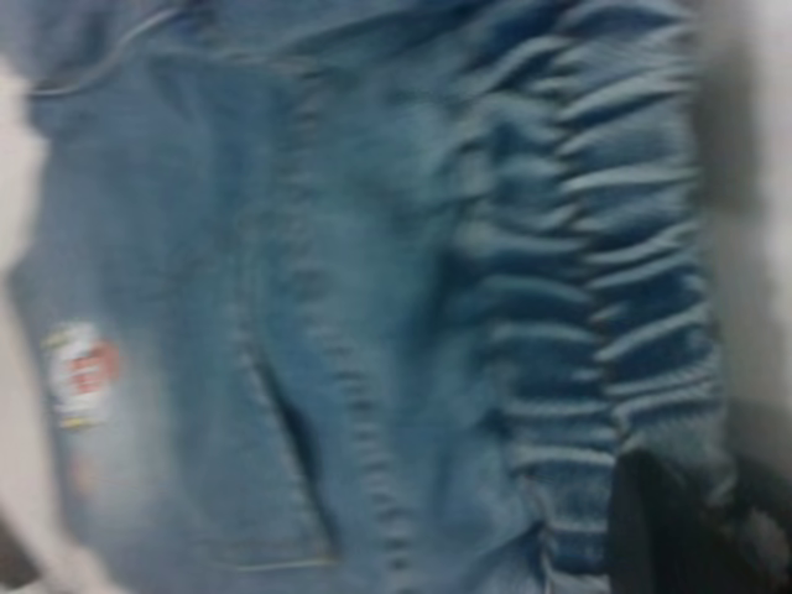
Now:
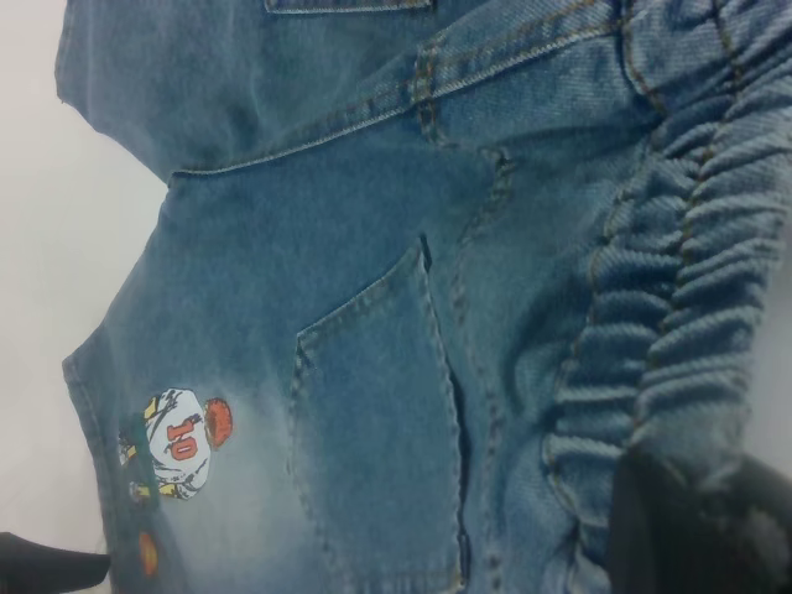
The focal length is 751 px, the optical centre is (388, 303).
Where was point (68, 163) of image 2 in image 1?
out of view
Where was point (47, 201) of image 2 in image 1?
out of view
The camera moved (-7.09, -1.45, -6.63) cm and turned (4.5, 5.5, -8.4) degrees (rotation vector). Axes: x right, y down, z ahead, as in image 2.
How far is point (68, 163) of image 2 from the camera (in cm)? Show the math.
Match in image 1: out of view, so can't triangulate
Depth ~ 57.8 cm
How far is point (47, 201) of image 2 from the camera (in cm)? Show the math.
Match in image 1: out of view, so can't triangulate
Depth ~ 60.3 cm
